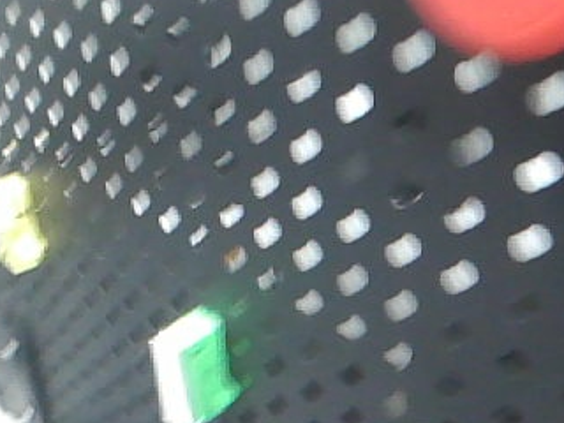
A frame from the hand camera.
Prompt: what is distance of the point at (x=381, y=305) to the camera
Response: The point at (x=381, y=305) sits about 8.8 in away.

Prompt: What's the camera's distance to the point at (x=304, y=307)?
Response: Maybe 9.8 in.

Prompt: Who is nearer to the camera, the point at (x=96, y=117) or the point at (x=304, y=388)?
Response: The point at (x=304, y=388) sits closer.

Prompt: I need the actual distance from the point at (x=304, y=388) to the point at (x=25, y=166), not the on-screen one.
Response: That's roughly 6.5 in.

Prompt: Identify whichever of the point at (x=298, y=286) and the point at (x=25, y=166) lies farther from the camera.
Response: The point at (x=25, y=166) sits farther back.

